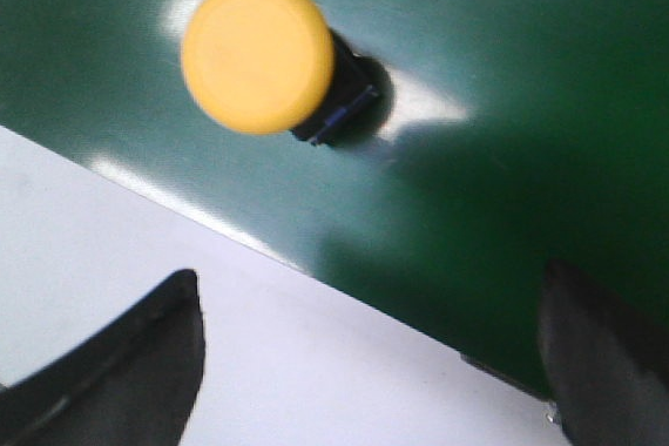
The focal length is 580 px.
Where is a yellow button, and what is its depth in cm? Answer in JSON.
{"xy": [258, 41], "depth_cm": 13.7}
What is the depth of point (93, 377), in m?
0.076
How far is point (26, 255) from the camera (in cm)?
30.6
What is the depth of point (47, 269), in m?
0.305
